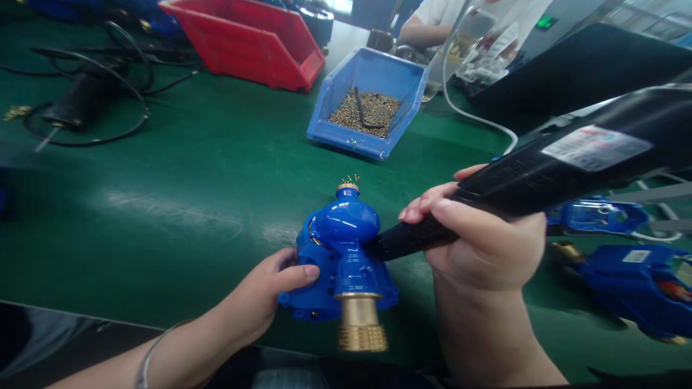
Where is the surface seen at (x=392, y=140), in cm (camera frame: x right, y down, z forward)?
(9.5, -12.7, 30.2)

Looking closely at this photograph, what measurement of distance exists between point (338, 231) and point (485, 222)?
0.124 metres

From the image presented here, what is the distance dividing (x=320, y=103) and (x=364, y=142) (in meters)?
0.111

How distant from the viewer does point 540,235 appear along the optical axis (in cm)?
9.9

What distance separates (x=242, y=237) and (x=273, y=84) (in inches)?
17.60

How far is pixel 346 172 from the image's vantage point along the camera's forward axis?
0.331m

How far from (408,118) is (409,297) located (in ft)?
1.135

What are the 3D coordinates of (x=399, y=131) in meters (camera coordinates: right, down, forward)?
(0.106, -0.145, 0.295)

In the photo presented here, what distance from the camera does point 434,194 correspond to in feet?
0.409

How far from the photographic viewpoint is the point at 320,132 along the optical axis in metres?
0.308

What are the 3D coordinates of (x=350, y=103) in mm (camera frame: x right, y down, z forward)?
(28, -278, 392)

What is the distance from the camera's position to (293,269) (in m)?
0.144

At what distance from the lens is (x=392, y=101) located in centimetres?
40.6

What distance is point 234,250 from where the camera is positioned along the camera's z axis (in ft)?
0.774

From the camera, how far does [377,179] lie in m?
0.338

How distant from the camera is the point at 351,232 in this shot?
179 mm
